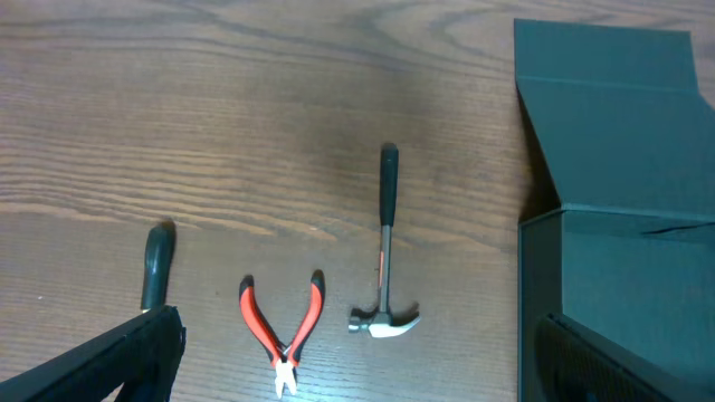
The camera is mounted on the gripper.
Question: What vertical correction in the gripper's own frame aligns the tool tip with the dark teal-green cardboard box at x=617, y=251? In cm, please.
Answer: The up/down move of the end effector in its own frame that lines it up with the dark teal-green cardboard box at x=617, y=251 is 12.8 centimetres down.

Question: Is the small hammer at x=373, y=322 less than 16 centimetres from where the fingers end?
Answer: Nope

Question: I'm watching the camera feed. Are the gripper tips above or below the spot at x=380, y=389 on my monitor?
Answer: The gripper tips appear above the spot at x=380, y=389 in the image.

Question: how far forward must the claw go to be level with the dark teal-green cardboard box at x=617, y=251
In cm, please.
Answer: It's 22.5 centimetres.

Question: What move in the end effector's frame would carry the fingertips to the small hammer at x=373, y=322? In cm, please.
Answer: Measured from the fingertips in the tool frame, the small hammer at x=373, y=322 lies 1.3 centimetres right, 17.2 centimetres down and 17.7 centimetres forward.

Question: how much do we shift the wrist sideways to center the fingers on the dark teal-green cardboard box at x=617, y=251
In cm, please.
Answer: For the dark teal-green cardboard box at x=617, y=251: 25.3 centimetres right.

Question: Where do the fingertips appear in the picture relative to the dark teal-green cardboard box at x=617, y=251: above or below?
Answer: The fingertips appear below the dark teal-green cardboard box at x=617, y=251 in the picture.

